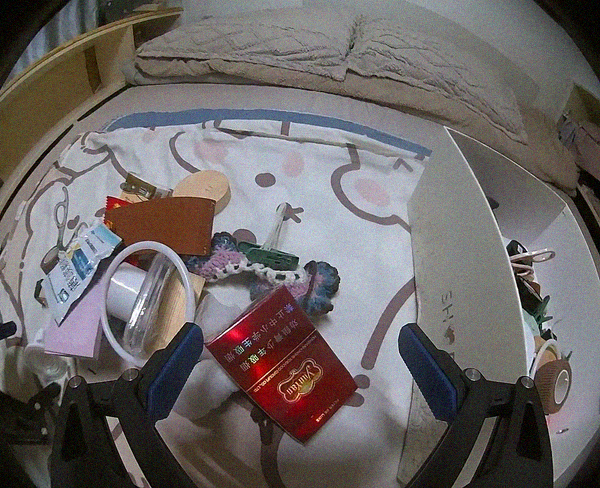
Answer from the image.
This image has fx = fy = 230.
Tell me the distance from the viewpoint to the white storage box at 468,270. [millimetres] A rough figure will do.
Approx. 117 mm.
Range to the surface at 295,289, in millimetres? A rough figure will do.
Approx. 169 mm.
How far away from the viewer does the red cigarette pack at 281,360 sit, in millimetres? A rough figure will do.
Approx. 130 mm.
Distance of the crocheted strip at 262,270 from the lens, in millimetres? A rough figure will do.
Approx. 170 mm.
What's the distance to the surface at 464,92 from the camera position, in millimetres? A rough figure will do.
Approx. 412 mm.
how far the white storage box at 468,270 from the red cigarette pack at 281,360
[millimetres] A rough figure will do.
Approx. 128 mm.
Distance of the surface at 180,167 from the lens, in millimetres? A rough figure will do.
Approx. 240 mm.
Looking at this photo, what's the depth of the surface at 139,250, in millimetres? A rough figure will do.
Approx. 140 mm.
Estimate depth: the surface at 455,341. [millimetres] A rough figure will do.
Approx. 115 mm.
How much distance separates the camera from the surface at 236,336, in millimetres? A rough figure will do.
Approx. 123 mm.
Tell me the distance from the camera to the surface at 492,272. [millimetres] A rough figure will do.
Approx. 94 mm.
